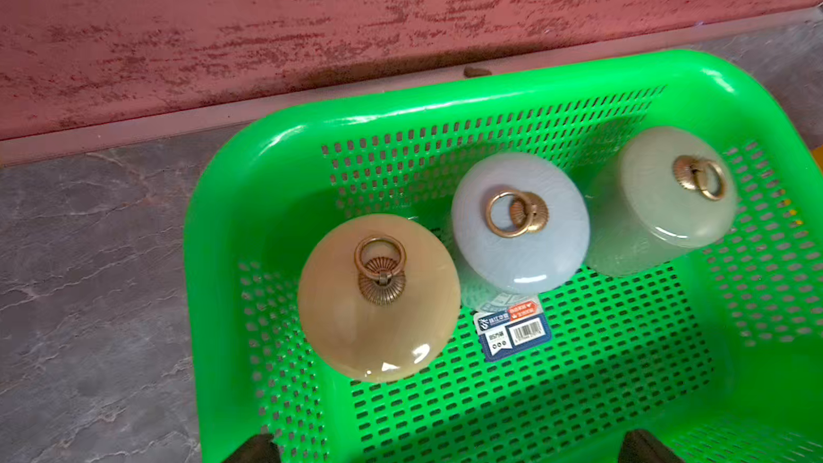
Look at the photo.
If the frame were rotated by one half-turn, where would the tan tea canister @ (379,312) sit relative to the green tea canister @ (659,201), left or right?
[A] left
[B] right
B

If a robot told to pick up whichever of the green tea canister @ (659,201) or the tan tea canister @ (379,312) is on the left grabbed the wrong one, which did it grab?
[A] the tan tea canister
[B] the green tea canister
B

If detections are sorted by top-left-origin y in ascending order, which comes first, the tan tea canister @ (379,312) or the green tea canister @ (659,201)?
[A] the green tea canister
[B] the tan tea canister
A

